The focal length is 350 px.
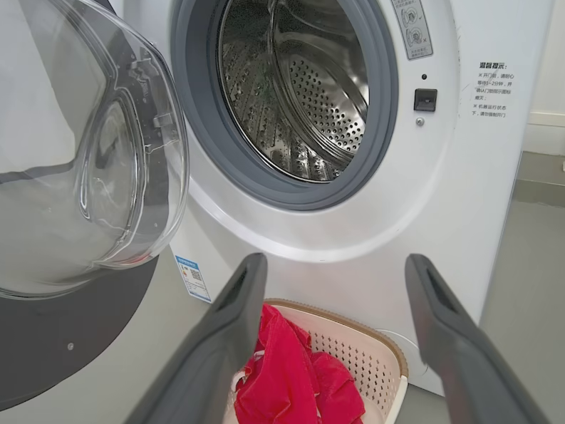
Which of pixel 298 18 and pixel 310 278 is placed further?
pixel 298 18

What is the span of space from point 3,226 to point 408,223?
1.166 ft

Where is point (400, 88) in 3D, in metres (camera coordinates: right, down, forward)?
(0.118, -0.123, 0.340)

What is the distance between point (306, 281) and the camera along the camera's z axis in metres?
0.539

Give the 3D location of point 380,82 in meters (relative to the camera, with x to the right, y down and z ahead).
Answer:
(0.097, -0.129, 0.341)

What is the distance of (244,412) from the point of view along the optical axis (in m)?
0.480

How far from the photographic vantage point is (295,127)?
77.9 centimetres

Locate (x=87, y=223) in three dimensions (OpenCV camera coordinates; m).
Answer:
(-0.156, 0.009, 0.300)

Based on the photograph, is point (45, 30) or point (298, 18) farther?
point (298, 18)

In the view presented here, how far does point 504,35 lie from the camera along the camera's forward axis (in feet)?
0.840

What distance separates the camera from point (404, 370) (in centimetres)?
42.9

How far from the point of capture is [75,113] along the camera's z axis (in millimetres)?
284

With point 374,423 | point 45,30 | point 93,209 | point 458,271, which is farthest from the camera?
point 374,423

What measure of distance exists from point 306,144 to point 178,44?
1.233 ft

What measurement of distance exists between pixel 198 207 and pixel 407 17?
16.67 inches

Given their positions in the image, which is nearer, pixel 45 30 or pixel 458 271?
pixel 45 30

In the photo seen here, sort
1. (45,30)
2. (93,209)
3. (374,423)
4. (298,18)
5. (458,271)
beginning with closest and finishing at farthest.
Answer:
(45,30)
(93,209)
(458,271)
(374,423)
(298,18)

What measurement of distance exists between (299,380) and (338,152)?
492mm

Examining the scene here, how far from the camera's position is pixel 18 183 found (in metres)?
0.252

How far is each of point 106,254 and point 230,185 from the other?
0.263 m

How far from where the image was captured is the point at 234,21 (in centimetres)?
53.4

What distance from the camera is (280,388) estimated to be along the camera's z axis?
1.533ft

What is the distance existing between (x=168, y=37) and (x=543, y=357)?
2.489ft
